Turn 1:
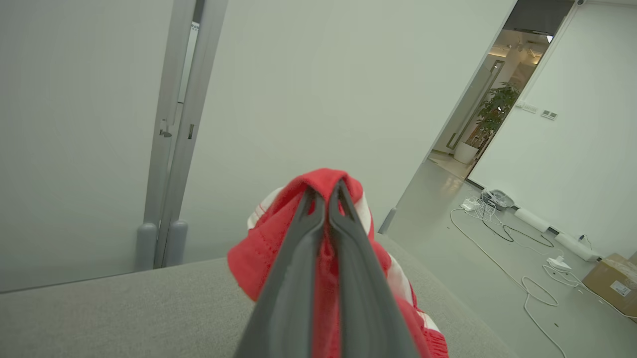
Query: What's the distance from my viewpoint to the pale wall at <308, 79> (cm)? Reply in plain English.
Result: It's roughly 60.5 centimetres from the lens.
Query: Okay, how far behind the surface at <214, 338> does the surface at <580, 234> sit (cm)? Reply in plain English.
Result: Something like 211.9 centimetres.
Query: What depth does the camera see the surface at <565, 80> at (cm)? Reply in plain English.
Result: 267.0 centimetres or so.
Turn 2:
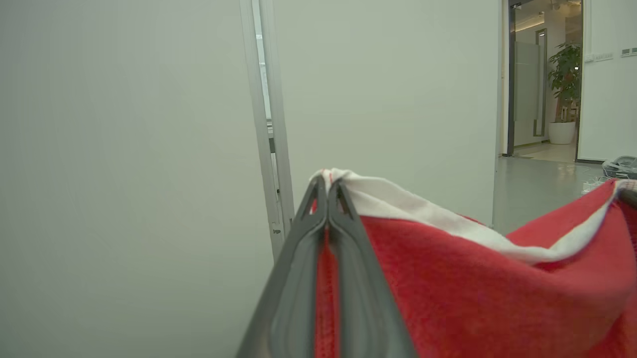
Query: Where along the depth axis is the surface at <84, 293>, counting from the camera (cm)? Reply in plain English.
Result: Close to 53.7 centimetres.
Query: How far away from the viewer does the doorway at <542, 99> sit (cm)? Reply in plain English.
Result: About 363.4 centimetres from the camera.
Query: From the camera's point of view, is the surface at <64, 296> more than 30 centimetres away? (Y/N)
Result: Y
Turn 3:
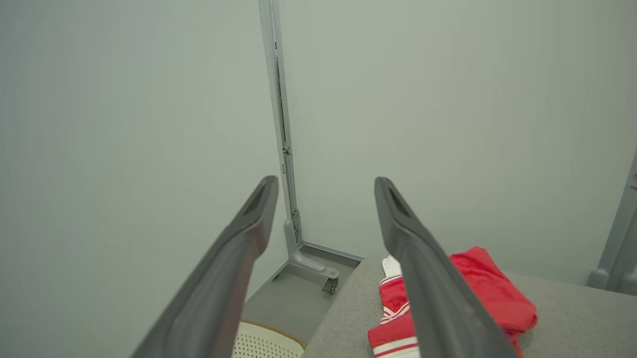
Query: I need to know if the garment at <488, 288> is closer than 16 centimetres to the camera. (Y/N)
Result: N
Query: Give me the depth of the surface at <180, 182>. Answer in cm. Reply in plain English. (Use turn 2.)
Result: I'd say 59.4 centimetres.
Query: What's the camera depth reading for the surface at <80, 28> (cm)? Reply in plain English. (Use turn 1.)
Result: Depth: 35.0 centimetres.
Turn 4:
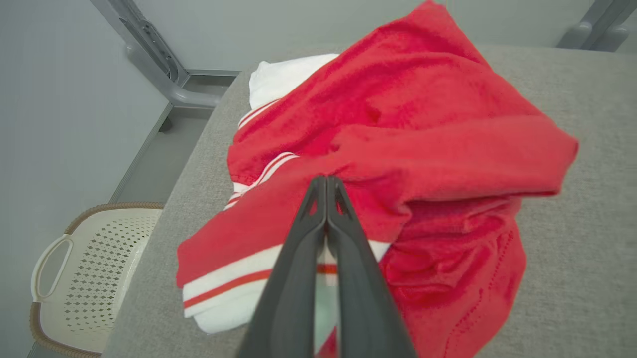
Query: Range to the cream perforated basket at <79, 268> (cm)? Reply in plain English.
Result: It's roughly 45.9 centimetres from the lens.
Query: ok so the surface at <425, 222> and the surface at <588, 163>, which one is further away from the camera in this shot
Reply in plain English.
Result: The surface at <588, 163> sits farther back.
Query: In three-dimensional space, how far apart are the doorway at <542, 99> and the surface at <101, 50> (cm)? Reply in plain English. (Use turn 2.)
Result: Close to 511.2 centimetres.
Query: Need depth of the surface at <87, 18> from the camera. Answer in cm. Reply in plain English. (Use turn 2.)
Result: The surface at <87, 18> sits about 48.4 centimetres away.
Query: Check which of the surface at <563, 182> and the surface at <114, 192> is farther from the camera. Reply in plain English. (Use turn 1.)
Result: The surface at <563, 182> is deeper.
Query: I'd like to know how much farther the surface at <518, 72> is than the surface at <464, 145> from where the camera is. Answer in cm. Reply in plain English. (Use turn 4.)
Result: 8.5 centimetres behind.
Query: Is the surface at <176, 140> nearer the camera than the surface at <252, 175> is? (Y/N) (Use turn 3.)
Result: Y
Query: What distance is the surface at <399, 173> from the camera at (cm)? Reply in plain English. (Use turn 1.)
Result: Roughly 105.6 centimetres from the viewpoint.
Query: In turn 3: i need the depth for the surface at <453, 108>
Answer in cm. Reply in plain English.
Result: It's roughly 65.5 centimetres from the lens.
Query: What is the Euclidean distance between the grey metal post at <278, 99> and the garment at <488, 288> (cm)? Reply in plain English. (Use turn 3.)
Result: About 77.5 centimetres.
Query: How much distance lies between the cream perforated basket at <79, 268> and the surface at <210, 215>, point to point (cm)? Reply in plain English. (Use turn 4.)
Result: My estimate is 50.5 centimetres.
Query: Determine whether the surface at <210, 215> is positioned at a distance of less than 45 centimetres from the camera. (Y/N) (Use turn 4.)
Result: Y
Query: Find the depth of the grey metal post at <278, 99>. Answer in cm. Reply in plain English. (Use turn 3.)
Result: It's about 86.4 centimetres away.
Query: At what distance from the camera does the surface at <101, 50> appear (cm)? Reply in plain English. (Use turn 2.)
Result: About 50.2 centimetres.
